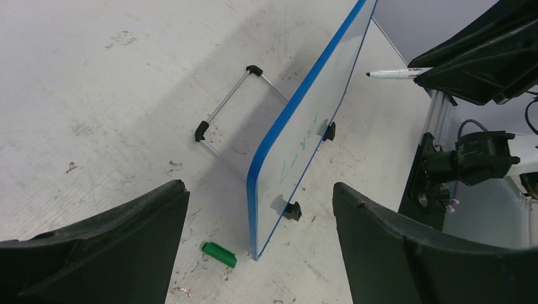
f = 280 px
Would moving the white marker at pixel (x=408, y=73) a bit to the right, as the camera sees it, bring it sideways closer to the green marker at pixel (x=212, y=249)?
No
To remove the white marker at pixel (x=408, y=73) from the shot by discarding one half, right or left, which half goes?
Right
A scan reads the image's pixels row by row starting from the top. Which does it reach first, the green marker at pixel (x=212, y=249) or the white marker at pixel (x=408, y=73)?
The white marker
